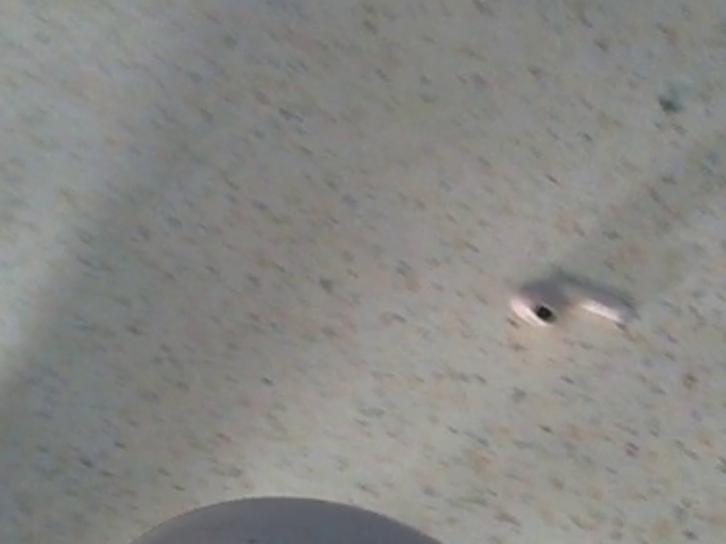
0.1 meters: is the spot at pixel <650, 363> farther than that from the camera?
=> yes
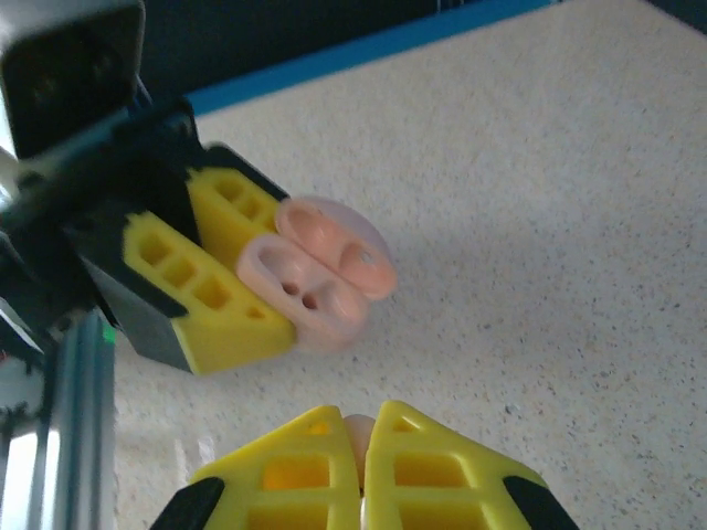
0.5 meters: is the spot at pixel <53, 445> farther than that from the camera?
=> no
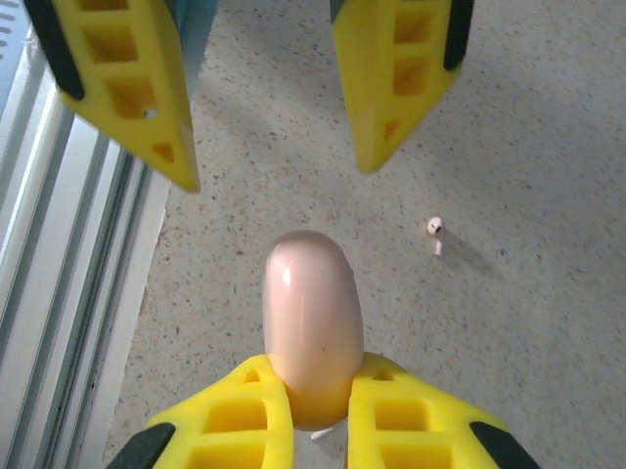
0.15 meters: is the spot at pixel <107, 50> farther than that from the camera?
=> no
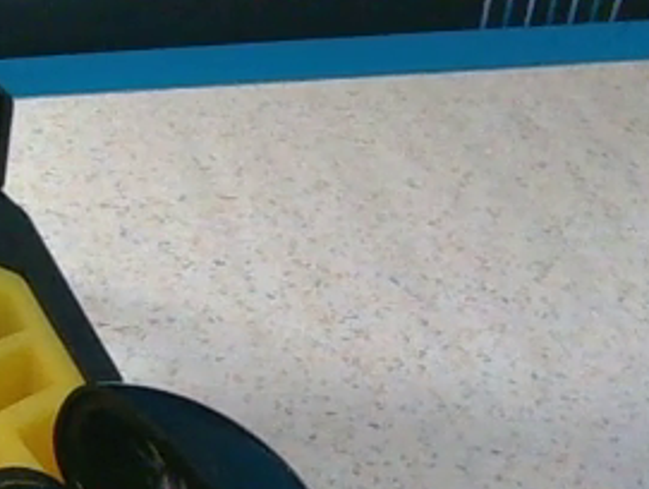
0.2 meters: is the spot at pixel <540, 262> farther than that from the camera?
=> yes
